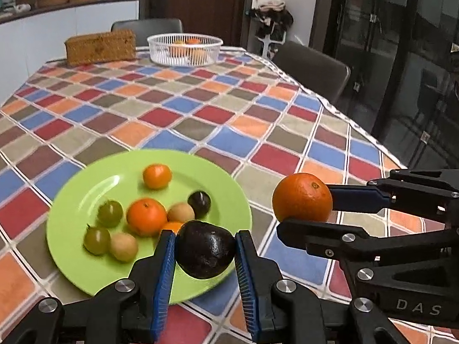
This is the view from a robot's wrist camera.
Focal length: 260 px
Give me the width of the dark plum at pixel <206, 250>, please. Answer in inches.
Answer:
1.0
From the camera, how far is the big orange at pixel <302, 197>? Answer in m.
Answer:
0.149
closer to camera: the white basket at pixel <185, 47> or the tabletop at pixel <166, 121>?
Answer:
tabletop
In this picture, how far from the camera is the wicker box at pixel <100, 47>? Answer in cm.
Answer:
77.5
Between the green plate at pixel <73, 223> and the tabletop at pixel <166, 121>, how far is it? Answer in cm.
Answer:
27.2
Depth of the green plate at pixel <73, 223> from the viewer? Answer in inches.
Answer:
9.8
